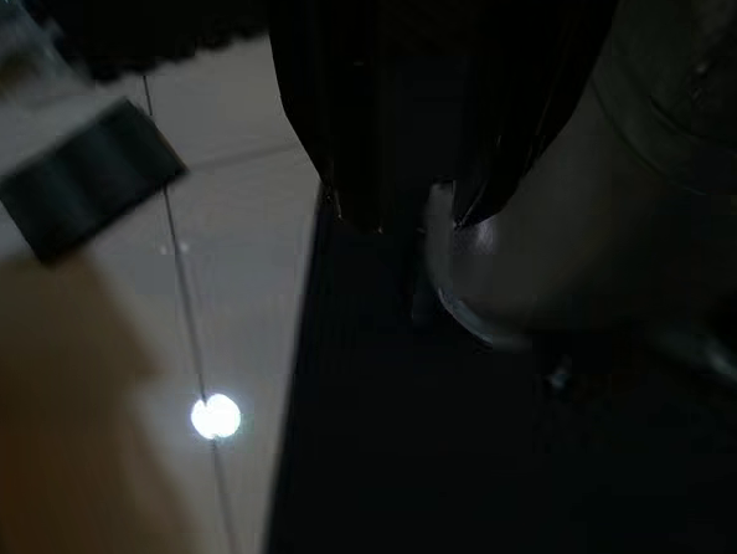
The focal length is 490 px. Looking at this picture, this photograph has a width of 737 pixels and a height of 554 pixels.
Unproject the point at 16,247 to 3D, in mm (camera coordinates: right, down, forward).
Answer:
(-451, -37, 632)

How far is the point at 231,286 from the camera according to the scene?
61.7 centimetres

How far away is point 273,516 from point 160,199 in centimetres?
41.4

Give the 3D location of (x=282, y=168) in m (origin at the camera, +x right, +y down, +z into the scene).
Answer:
(-0.113, -0.142, 0.654)

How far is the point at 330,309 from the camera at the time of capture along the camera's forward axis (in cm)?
60.6

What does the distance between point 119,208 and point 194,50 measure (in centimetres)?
25.1

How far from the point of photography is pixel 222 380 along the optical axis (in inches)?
23.06

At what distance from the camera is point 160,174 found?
0.640 metres

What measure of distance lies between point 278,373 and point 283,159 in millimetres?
279

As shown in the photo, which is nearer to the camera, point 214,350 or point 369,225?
point 369,225

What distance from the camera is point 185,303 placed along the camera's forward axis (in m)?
0.611

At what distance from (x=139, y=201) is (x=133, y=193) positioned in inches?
0.52

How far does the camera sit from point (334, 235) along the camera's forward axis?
0.627 m

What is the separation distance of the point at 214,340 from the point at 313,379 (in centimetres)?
13.2

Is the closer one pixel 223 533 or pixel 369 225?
pixel 369 225

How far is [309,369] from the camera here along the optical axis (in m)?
0.587

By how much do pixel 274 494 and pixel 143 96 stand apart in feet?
1.810

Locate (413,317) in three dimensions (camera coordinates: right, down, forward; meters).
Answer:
(0.056, 0.050, 0.595)

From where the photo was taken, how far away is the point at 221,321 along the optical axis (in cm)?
60.7

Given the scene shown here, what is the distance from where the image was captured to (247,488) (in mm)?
557
